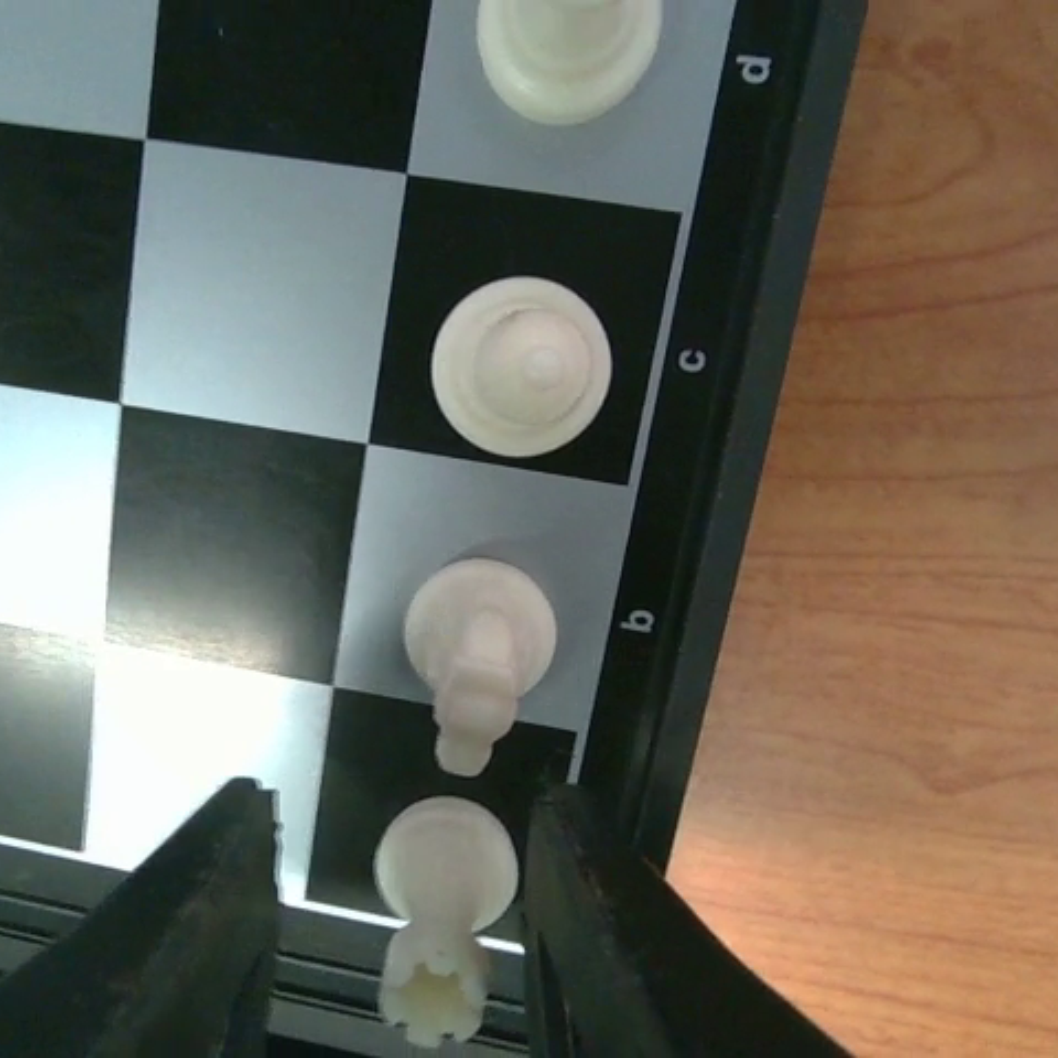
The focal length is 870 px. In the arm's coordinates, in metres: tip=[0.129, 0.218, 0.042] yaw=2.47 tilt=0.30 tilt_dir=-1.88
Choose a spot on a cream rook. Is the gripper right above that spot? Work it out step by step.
Cream rook: at (441, 871)
Going straight down, the gripper lands at: (427, 764)
Offset right in the image ≈ 0.002 m
Offset up in the image ≈ -0.011 m
Image right, in the arm's axes = (cos(yaw), sin(yaw)) = (cos(2.47), sin(2.47)) = (-0.783, 0.622)
Image up, in the arm's axes = (-sin(yaw), cos(yaw)) = (-0.622, -0.783)
Move = offset right × image right + offset up × image up = 0.002 × (-0.783, 0.622) + (-0.011) × (-0.622, -0.783) = (0.005, 0.010) m
New position = tip + move = (0.129, 0.218) + (0.005, 0.010) = (0.134, 0.228) m
Distance to move = √(0.005² + 0.010²) = 0.011 m
Lined up (within 0.02 m)? 0.011 < 0.02, so yes
